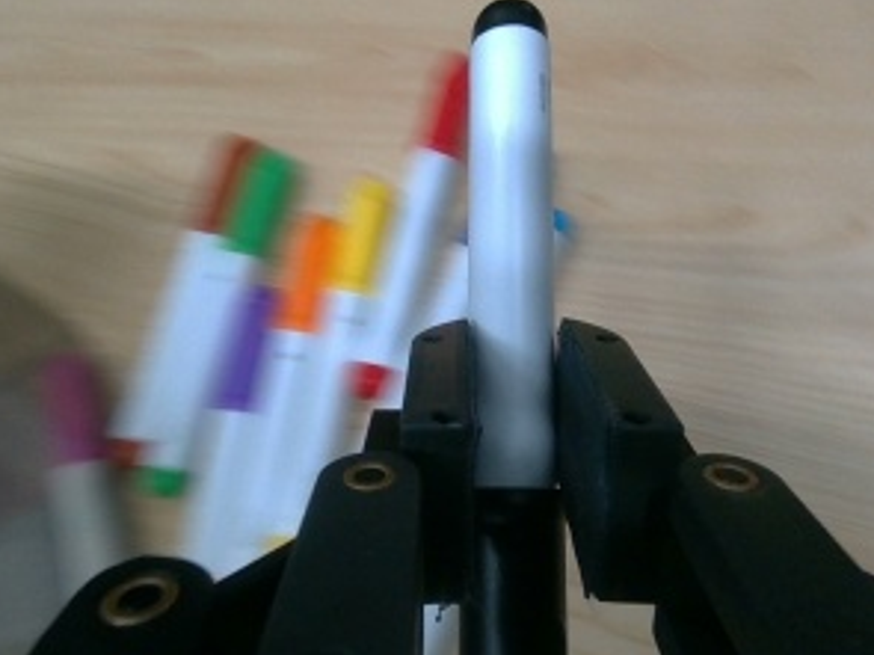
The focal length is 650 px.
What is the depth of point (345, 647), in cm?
5.1
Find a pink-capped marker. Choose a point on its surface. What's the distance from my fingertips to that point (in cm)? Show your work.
Where the fingertips would meet: at (500, 386), depth ≈ 11.2 cm
Pink-capped marker: at (90, 549), depth ≈ 20.6 cm
Forward = object depth - fingertip depth = 20.6 - 11.2 = 9.4 cm
Right of the fingertips ≈ -12.4 cm
Down from the fingertips ≈ 5.8 cm
Distance = √(forward² + right² + down²) = √(9.4² + (-12.4)² + 5.8²) = 16.6 cm
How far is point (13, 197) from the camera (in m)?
0.30
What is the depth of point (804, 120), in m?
0.21
